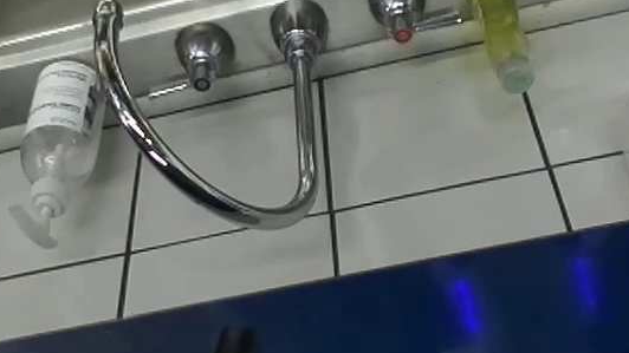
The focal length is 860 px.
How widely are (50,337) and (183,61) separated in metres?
0.62

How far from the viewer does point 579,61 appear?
0.88m

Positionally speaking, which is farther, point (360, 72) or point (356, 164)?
point (360, 72)

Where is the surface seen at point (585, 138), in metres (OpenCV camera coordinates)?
(0.250, -0.034, 0.797)

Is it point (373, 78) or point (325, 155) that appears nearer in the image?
point (325, 155)

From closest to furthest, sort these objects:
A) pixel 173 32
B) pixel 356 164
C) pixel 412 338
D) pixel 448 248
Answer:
1. pixel 412 338
2. pixel 448 248
3. pixel 356 164
4. pixel 173 32

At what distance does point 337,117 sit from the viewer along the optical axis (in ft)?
2.98

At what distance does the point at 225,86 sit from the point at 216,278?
0.26 meters

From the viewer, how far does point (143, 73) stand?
0.94 m

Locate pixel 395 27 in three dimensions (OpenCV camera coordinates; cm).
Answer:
(8.0, -14.6, 86.9)

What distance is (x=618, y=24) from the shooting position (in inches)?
35.52

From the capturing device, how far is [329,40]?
0.92 meters

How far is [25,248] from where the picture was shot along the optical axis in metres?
0.88

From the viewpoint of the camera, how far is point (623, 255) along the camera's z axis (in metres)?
0.28

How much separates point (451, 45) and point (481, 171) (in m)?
0.19

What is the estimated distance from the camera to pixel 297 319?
0.954 feet

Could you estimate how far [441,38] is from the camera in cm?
92.3

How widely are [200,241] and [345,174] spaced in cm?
15.4

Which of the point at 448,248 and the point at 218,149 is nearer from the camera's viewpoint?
the point at 448,248

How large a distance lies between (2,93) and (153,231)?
0.25 metres

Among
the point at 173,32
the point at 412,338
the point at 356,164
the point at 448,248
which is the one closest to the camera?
the point at 412,338

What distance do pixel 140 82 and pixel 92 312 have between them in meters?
0.27

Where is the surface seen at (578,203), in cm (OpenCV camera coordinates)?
(22.8, 2.4, 74.1)
